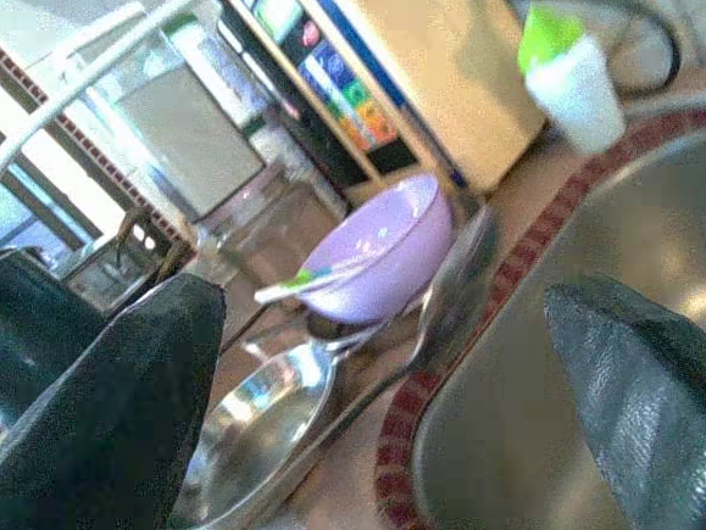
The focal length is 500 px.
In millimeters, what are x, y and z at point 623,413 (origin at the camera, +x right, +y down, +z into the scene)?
(41, 22, 74)

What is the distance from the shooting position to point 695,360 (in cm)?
6.6

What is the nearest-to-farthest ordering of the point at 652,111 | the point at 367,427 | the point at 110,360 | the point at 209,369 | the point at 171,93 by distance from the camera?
the point at 110,360
the point at 209,369
the point at 367,427
the point at 652,111
the point at 171,93

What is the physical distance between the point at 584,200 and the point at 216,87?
14.93 inches

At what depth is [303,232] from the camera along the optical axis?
1.696ft

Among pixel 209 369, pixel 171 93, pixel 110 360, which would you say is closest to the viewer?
pixel 110 360

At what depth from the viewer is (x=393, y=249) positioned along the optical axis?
325 mm

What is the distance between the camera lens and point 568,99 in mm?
351

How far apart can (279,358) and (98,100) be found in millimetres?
300

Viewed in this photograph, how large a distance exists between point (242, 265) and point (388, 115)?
0.761 ft

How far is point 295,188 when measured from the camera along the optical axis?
1.698 feet

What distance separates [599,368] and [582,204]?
312mm

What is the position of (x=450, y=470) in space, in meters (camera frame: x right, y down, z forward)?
(0.056, 0.119, 0.283)

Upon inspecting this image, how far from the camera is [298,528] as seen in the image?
270mm

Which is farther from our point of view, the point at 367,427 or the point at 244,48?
the point at 244,48

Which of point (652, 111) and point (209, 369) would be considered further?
point (652, 111)

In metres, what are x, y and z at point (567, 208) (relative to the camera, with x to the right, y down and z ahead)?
(0.157, -0.041, 0.359)

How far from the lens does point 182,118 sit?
48.4 centimetres

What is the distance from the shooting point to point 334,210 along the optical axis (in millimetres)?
560

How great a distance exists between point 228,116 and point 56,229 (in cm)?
55.7

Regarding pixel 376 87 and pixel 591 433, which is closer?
pixel 591 433

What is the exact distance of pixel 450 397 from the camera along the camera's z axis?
11.93 inches

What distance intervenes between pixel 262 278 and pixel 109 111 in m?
0.220
